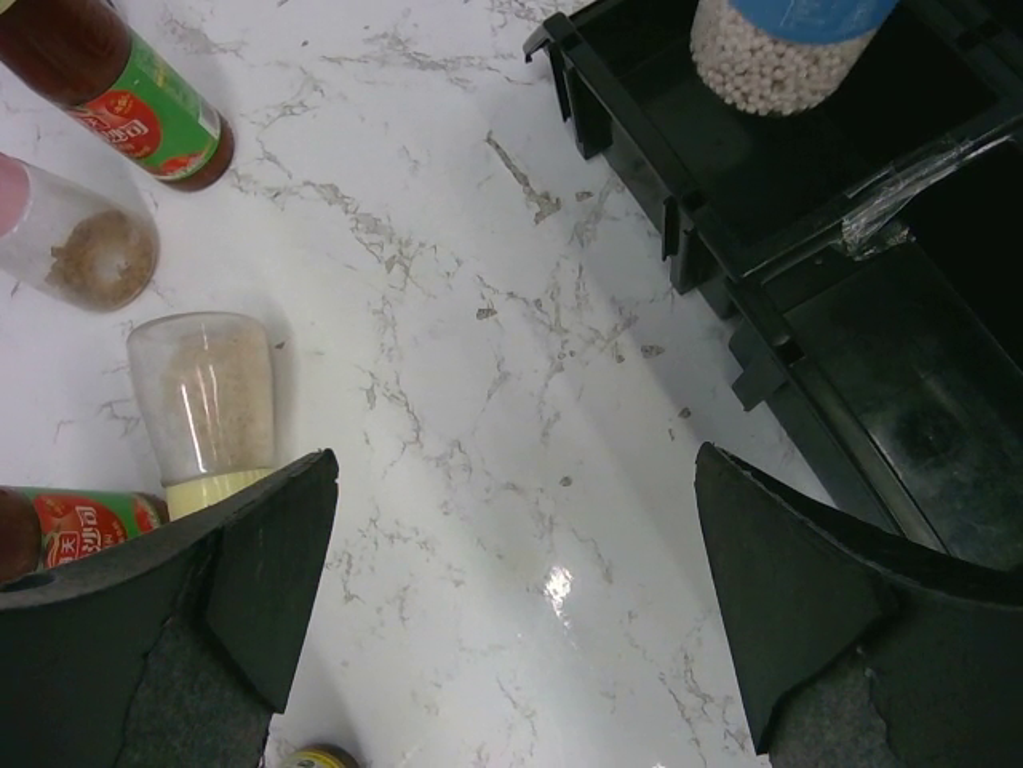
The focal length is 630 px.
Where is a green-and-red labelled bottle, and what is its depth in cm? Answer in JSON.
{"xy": [72, 48], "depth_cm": 27.1}
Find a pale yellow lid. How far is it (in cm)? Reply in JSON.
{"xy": [189, 496], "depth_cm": 28.0}
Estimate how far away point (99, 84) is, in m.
0.29
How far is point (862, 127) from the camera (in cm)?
28.9
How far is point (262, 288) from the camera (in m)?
0.35
